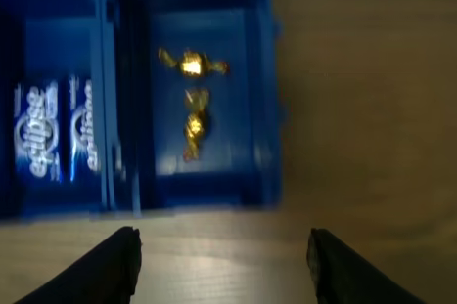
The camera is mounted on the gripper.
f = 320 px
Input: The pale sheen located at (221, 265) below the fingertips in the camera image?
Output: Yes.
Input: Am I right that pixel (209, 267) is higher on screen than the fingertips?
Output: No.
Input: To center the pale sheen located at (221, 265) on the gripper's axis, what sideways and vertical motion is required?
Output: Go 0.3 in to the left and 5.6 in down.
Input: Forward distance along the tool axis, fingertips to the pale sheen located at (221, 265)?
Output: Something like 4.0 in.
